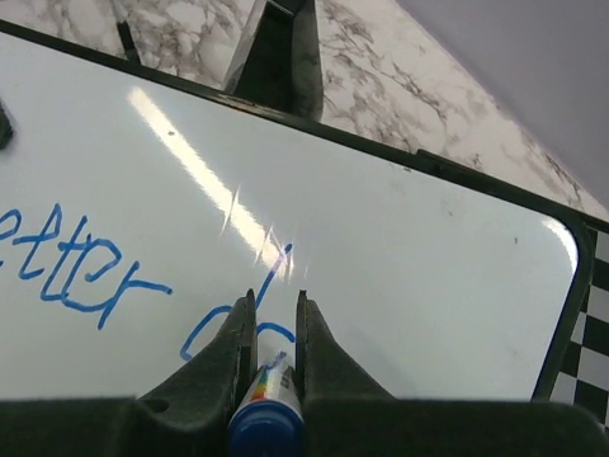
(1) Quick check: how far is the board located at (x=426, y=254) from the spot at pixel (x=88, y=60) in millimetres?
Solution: 172 millimeters.
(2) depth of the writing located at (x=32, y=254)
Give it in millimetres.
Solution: 208 millimeters.
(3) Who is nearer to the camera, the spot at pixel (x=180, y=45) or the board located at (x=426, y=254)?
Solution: The board located at (x=426, y=254).
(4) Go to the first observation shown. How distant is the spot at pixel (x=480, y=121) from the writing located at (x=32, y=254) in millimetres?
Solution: 575 millimeters.
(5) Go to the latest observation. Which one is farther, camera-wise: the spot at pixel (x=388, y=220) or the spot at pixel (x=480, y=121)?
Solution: The spot at pixel (x=480, y=121).
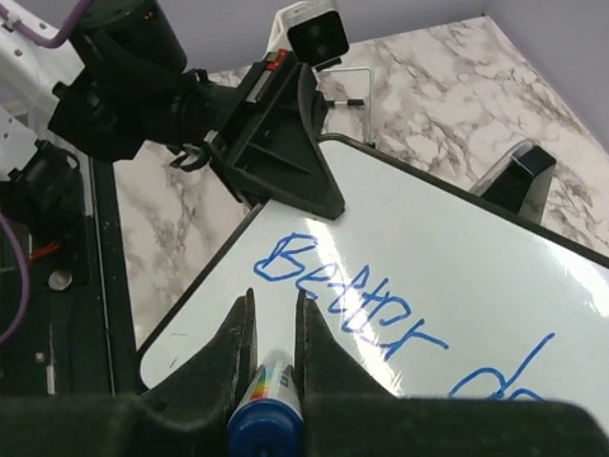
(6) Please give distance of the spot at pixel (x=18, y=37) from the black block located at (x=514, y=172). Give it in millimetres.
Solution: 441 millimeters.
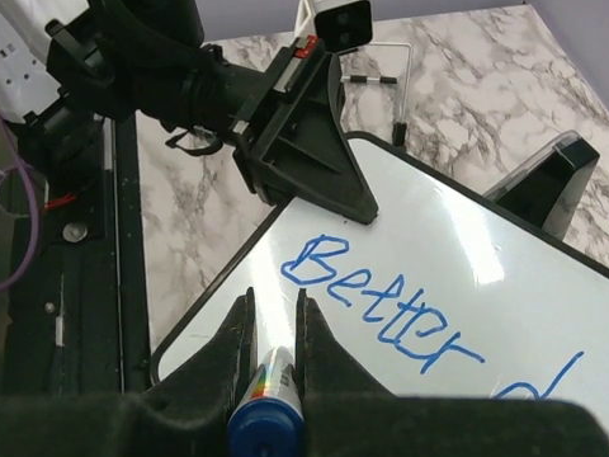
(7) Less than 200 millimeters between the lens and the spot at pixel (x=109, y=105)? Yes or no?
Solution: No.
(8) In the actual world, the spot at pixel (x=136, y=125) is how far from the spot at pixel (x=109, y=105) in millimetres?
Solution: 361 millimeters.
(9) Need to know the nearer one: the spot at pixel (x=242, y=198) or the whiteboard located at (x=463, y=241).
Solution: The whiteboard located at (x=463, y=241).
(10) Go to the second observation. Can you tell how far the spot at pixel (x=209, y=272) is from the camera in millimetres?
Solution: 321 millimeters.
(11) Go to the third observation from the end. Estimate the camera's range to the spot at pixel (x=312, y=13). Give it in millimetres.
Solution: 439 millimeters.
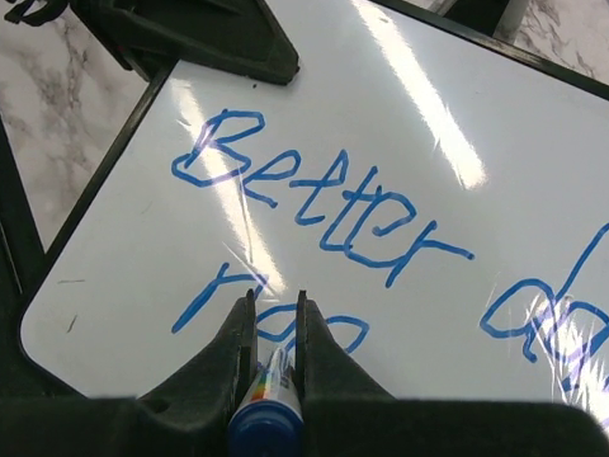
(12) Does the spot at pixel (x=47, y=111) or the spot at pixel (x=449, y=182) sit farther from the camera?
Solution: The spot at pixel (x=47, y=111).
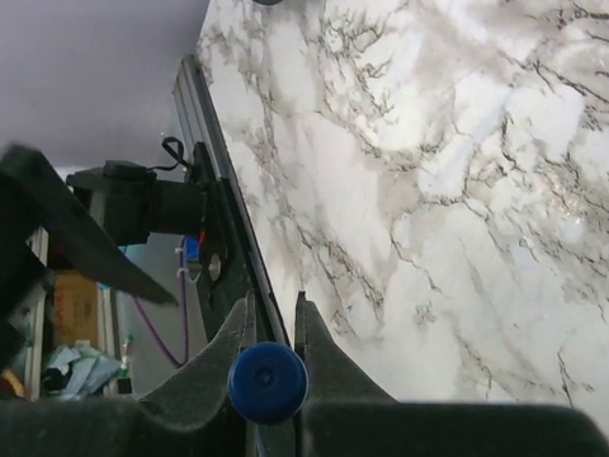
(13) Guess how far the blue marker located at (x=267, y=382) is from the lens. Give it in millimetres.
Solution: 84 millimeters.
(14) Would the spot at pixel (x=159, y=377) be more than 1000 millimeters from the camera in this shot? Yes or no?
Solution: No.
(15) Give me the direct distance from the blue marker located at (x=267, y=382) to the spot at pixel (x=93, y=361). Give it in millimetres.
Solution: 2327 millimeters.
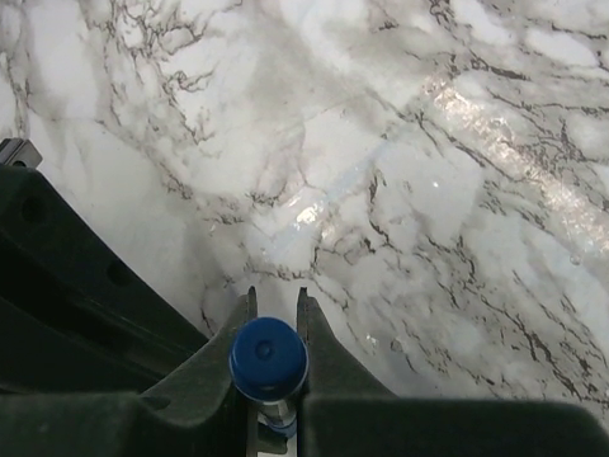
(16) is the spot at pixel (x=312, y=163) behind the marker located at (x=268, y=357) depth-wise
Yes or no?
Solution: Yes.
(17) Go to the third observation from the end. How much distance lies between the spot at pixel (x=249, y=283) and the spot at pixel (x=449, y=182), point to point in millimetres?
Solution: 90 millimeters.
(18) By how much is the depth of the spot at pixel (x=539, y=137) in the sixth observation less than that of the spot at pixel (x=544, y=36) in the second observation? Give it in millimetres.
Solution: 666 millimeters.
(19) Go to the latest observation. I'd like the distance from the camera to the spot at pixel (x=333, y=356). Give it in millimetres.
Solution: 95 millimeters.
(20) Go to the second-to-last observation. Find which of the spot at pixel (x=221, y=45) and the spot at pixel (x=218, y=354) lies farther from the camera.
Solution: The spot at pixel (x=221, y=45).
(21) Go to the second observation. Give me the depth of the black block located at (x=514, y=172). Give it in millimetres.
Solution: 479 millimeters.
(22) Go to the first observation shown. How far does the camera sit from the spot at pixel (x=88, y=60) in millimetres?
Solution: 225 millimeters.
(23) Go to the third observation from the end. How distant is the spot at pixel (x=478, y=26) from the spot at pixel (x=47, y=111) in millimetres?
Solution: 429 millimeters.
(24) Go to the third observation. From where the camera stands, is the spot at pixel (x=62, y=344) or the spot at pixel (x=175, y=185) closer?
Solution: The spot at pixel (x=62, y=344).
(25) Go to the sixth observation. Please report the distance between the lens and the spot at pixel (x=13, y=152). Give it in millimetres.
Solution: 154 millimeters.
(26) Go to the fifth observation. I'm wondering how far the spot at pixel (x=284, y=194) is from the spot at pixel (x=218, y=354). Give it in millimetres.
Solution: 348 millimeters.
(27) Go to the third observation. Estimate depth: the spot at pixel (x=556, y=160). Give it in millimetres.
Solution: 463 millimeters.
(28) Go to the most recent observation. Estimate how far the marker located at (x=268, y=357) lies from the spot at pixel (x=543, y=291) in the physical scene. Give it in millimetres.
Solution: 101 millimeters.
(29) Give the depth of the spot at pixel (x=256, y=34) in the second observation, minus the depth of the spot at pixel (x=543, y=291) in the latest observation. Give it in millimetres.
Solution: 718 millimeters.
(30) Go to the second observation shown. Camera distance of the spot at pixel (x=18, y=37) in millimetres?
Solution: 380 millimeters.
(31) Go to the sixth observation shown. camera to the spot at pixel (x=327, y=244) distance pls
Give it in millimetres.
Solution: 193 millimeters.
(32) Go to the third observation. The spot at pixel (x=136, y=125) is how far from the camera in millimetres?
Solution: 730 millimeters.
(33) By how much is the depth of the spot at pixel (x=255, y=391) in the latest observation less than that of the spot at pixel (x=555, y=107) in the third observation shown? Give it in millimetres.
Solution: 693 millimeters.
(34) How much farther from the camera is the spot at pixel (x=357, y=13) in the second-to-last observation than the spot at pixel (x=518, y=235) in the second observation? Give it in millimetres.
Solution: 92 millimeters.
